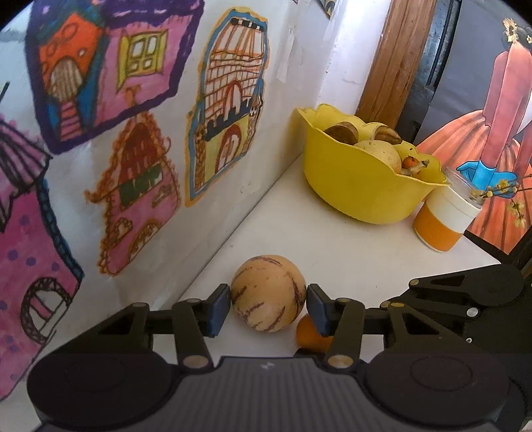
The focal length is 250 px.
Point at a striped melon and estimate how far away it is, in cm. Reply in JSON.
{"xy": [268, 293], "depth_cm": 13.8}
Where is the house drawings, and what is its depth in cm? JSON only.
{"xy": [139, 139], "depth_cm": 6.8}
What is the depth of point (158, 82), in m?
0.063
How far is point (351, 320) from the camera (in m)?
0.084
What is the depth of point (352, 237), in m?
0.275
